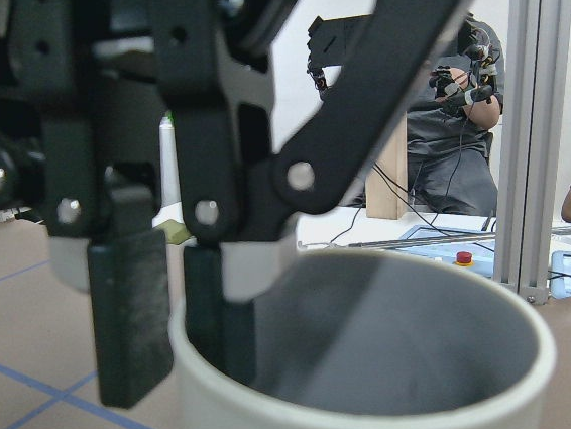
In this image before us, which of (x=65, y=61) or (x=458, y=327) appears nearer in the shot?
(x=65, y=61)

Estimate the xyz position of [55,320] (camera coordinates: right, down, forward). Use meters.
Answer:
(-0.319, 0.148, 0.655)

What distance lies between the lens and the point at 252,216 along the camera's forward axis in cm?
10.5

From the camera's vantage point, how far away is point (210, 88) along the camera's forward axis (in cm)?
9.7

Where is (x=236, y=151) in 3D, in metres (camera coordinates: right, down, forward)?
(-0.011, -0.014, 0.103)

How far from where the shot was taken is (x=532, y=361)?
0.340 ft

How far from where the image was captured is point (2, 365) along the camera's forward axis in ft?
1.809

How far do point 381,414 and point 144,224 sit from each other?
9.4 centimetres

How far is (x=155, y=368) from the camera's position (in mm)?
117

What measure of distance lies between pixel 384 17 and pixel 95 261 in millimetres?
78

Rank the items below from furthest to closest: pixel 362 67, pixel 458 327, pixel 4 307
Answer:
pixel 4 307 → pixel 458 327 → pixel 362 67

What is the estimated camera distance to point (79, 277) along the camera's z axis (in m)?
0.107

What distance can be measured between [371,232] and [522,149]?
692 millimetres

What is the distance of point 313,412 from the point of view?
3.03 inches

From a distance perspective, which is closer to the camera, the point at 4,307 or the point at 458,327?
the point at 458,327

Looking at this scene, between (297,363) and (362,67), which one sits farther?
(297,363)

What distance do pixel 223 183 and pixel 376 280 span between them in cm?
7.1

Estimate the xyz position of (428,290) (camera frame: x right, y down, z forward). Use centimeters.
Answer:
(4.5, 2.4, 14.4)

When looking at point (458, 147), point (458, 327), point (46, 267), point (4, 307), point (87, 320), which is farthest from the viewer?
point (458, 147)

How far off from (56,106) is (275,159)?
47 mm

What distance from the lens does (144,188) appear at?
119 millimetres

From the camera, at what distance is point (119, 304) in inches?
4.15

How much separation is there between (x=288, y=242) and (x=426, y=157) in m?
1.562
